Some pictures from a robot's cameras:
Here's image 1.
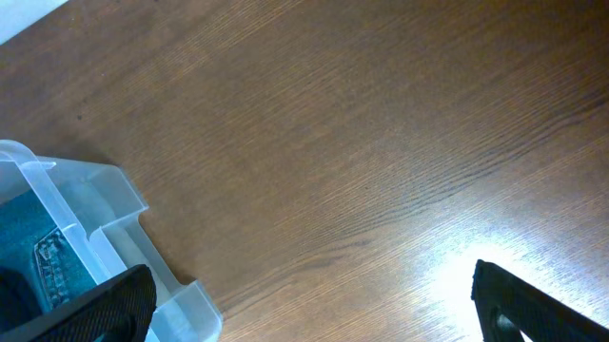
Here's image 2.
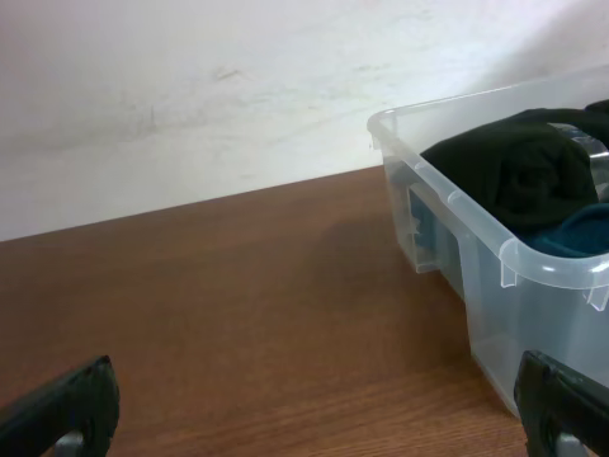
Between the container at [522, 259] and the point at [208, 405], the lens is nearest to the container at [522, 259].
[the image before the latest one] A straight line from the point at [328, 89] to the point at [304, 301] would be 24.6 centimetres long.
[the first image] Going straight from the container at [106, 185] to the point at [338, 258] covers 27.4 centimetres.
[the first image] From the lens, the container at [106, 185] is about 34.3 centimetres away.
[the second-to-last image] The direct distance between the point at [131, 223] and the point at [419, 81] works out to 36.5 centimetres.
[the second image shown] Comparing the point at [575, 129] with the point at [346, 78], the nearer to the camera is the point at [575, 129].
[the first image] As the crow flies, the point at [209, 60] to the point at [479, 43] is 30.3 centimetres.
